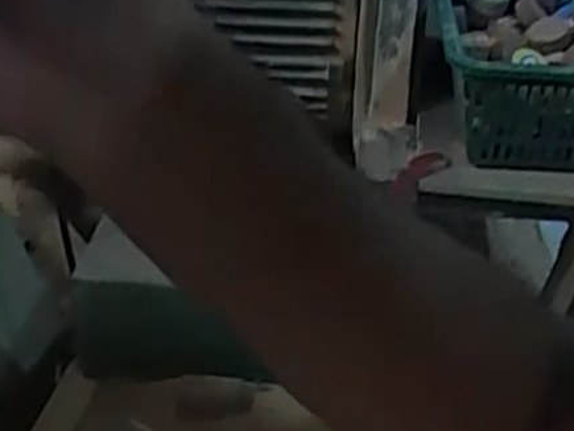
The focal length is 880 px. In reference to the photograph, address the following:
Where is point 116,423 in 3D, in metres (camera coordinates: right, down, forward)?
(-0.149, 0.182, 0.760)

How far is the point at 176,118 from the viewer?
0.721 feet

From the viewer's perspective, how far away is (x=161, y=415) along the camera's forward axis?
77.5 cm

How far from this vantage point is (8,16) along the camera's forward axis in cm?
18.9

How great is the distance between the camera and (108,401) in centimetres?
77.2

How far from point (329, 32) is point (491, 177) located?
8.45 inches

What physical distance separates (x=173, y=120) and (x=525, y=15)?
498 mm

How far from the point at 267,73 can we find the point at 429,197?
21.1cm

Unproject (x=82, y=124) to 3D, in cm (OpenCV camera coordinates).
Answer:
(-4.8, -2.1, 21.0)

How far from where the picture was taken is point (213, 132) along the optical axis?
9.12 inches

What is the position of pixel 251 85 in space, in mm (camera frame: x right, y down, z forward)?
(-29, -103, 714)

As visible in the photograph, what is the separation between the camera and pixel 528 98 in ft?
1.78

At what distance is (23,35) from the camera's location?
190 mm

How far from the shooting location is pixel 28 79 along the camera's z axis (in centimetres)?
19.7

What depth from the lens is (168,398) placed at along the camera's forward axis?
784mm
